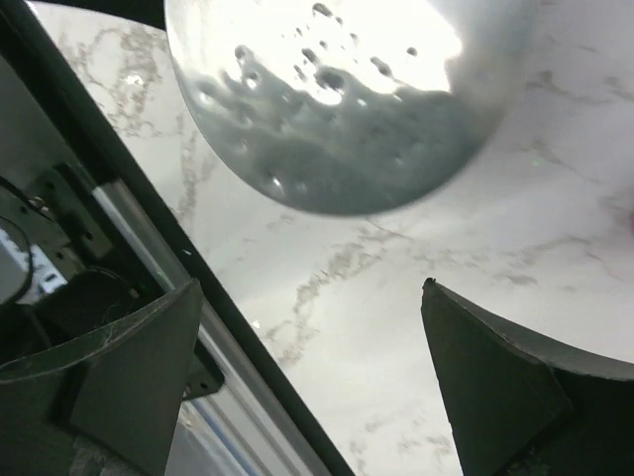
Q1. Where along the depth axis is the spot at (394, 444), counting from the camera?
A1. 11.1 in

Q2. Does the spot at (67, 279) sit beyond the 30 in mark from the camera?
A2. no

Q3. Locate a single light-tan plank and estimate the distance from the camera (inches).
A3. There isn't a single light-tan plank in this view.

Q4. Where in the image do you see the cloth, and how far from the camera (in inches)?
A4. The camera can't see the cloth from here.

